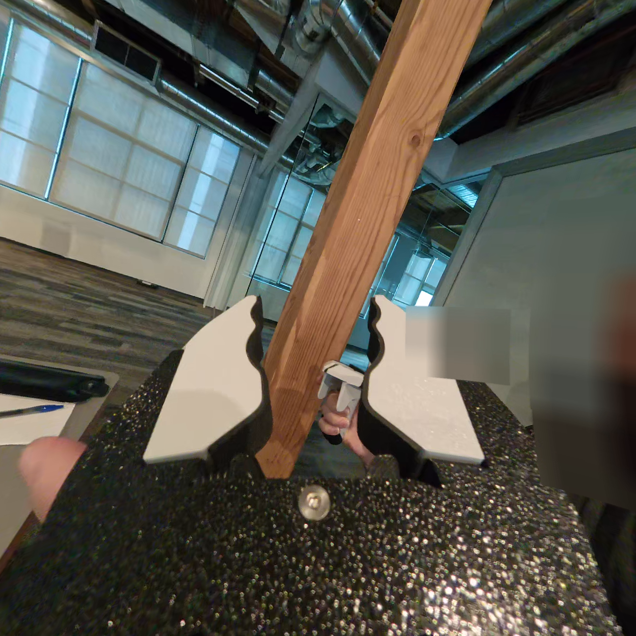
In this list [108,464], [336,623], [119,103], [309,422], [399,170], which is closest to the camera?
[336,623]

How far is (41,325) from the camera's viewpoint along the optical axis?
7.127 feet

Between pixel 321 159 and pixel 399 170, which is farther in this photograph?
pixel 321 159

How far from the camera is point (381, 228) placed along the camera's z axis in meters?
0.723

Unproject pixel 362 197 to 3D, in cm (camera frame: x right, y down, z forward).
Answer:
(11.4, -31.0, 68.7)

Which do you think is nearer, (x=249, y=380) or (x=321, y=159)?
(x=249, y=380)

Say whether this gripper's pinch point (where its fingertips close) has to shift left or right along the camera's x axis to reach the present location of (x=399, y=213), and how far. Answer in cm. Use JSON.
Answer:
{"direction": "right", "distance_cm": 22.3}

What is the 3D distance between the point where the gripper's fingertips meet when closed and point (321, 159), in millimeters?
4041

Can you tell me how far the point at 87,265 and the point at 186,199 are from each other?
189.5cm

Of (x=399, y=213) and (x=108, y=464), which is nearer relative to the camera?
(x=108, y=464)

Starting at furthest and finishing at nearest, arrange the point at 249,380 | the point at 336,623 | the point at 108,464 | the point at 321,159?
the point at 321,159, the point at 249,380, the point at 108,464, the point at 336,623

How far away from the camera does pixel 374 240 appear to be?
0.726 m

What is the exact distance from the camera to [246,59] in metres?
2.540

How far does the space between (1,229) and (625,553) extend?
617.9 centimetres

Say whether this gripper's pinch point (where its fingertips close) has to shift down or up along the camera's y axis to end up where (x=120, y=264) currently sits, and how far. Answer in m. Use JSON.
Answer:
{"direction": "up", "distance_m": 0.866}

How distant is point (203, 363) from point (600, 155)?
7.444 ft

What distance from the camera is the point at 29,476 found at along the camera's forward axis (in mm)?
94

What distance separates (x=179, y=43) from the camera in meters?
2.527

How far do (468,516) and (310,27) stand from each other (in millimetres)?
2489

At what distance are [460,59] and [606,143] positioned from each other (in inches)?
54.10

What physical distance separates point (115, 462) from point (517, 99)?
9.174 feet

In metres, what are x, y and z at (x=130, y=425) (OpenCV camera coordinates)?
(-0.047, 0.027, 0.066)

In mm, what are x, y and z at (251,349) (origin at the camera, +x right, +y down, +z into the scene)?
(-23, 11, 93)

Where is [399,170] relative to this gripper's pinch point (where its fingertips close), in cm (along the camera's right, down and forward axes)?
(21.4, -37.6, 55.5)

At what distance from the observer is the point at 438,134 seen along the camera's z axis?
1895 millimetres

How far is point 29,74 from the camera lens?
358.2 centimetres

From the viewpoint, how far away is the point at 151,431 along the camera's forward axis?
0.213ft
